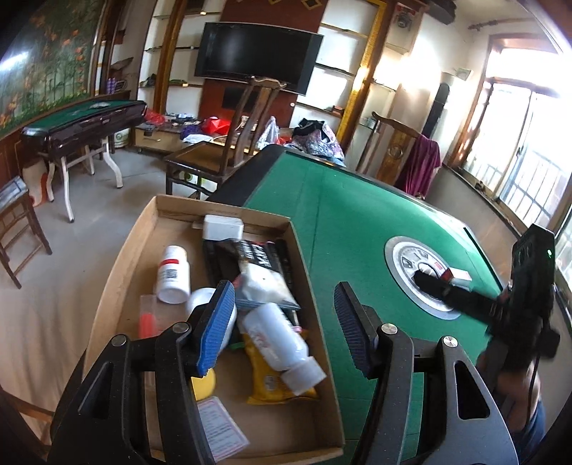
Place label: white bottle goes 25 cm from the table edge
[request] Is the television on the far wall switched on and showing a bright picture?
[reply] No, the television's screen is dark.
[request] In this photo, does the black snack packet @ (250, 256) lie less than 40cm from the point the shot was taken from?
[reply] Yes.
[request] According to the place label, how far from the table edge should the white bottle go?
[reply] 25 cm
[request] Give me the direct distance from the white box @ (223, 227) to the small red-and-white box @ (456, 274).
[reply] 46.0cm.
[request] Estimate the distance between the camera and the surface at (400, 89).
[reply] 155.3cm.
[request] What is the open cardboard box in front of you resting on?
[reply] The green-topped table
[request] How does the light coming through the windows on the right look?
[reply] Very bright, almost washed out
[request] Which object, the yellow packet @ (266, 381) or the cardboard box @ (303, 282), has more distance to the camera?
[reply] The cardboard box.
